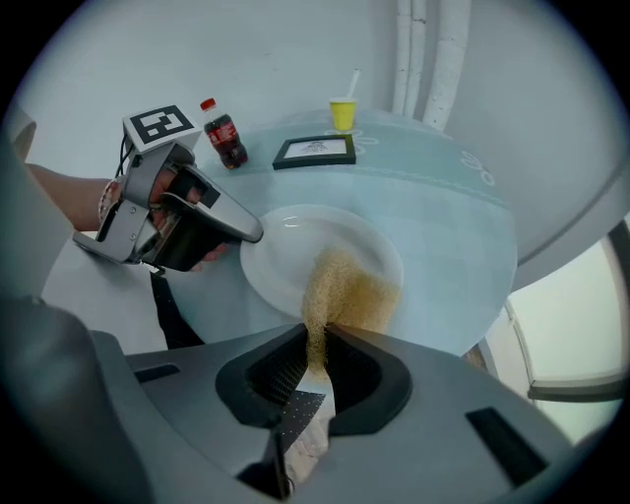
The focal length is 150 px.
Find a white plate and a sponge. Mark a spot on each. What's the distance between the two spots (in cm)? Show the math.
White plate: pixel (277, 265), depth ≈ 15.9 cm
Sponge: pixel (342, 294), depth ≈ 11.4 cm
Difference in the image plane ≈ 6.6 cm
Depth difference = 15.9 - 11.4 = 4.5 cm
Straight-line distance = √(difference in the image plane² + depth difference²) = √(6.6² + 4.5²) = 8.0 cm
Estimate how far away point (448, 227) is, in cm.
15.8
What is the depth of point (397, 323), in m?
0.119
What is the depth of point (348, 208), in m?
0.191
